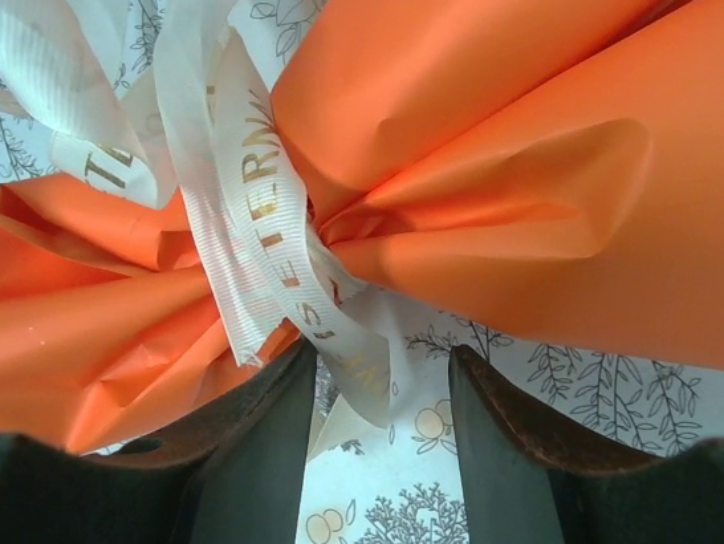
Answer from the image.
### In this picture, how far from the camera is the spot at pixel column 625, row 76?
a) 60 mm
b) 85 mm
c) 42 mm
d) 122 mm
b) 85 mm

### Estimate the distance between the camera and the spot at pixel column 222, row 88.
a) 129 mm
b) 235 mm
a) 129 mm

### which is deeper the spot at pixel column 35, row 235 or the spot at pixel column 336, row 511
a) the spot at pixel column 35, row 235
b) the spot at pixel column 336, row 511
b) the spot at pixel column 336, row 511

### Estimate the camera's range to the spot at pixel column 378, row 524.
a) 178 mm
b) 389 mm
a) 178 mm

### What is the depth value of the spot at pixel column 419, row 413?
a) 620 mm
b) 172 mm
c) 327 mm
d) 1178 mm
b) 172 mm

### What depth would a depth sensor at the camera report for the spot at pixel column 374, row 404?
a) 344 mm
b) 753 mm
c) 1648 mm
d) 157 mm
d) 157 mm

